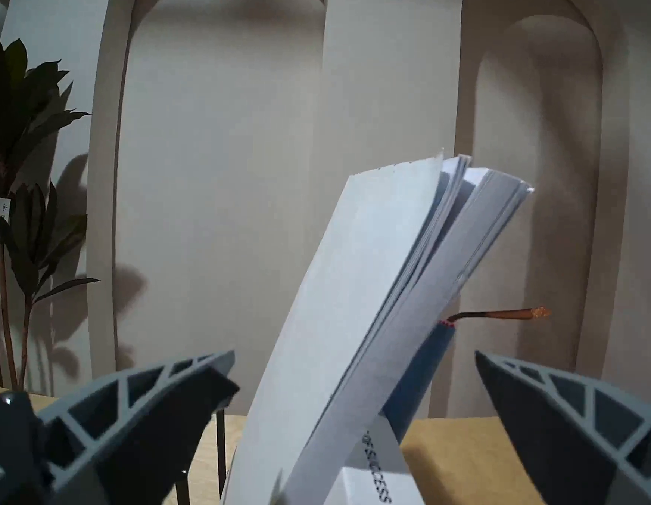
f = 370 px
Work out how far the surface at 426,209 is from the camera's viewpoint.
About 4.7 in

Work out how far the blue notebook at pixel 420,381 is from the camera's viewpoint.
About 6.6 in

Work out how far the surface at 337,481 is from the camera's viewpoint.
About 4.7 in

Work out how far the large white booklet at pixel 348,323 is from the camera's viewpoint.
About 5.6 in

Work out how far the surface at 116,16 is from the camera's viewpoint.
About 48.6 in

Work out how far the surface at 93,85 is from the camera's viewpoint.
About 46.8 in

